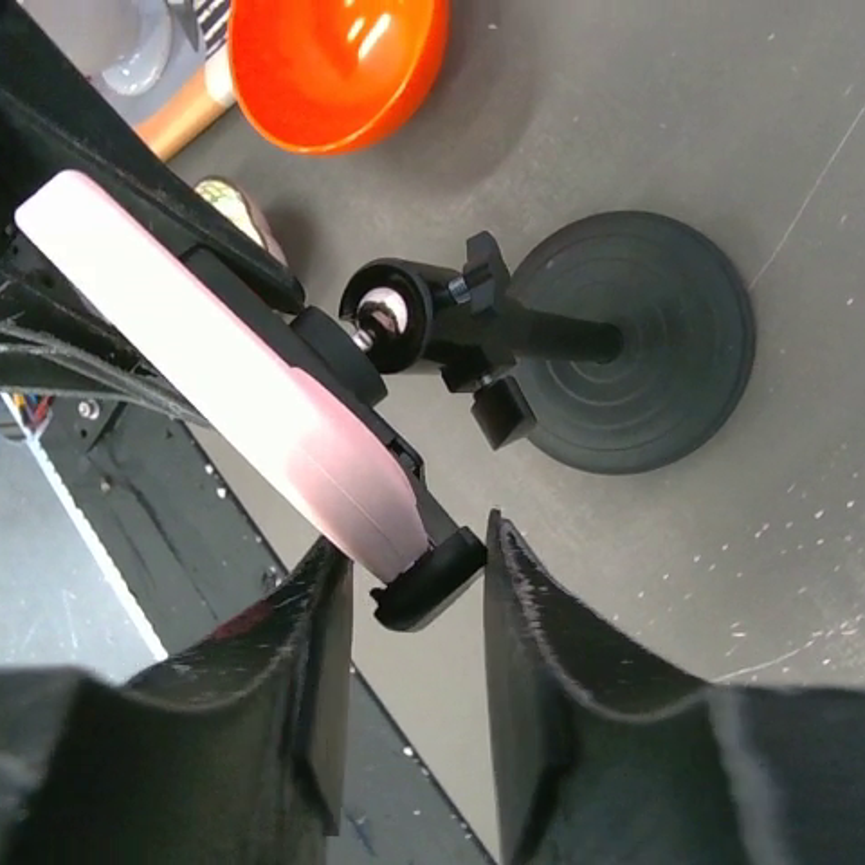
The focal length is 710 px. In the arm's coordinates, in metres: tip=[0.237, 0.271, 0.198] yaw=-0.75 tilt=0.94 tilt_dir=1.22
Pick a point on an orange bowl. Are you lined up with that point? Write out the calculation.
Orange bowl: pixel (330, 72)
Going straight down, the gripper lands at: (619, 473)
Gap right in the picture ≈ -0.134 m
Gap up in the picture ≈ 0.188 m
Picture right, in the arm's axes = (cos(yaw), sin(yaw)) = (cos(-0.75), sin(-0.75)) = (0.732, -0.682)
Picture up, in the arm's axes = (-sin(yaw), cos(yaw)) = (0.682, 0.732)
Move = gap right × picture right + gap up × picture up = -0.134 × (0.732, -0.682) + 0.188 × (0.682, 0.732) = (0.030, 0.229) m
Goal = tip + move = (0.237, 0.271) + (0.030, 0.229) = (0.267, 0.500) m
Distance to move = √(0.030² + 0.229²) = 0.231 m
Lined up (within 0.02 m)? 0.231 ≥ 0.02, so no
